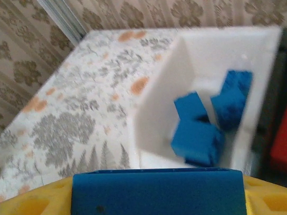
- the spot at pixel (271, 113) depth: 6.1 inches
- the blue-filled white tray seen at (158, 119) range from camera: 9.9 inches
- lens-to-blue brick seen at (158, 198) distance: 2.2 inches
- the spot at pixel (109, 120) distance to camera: 13.4 inches
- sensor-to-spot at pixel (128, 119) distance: 8.6 inches
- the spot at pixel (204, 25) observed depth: 15.5 inches
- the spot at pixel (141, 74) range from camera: 14.8 inches
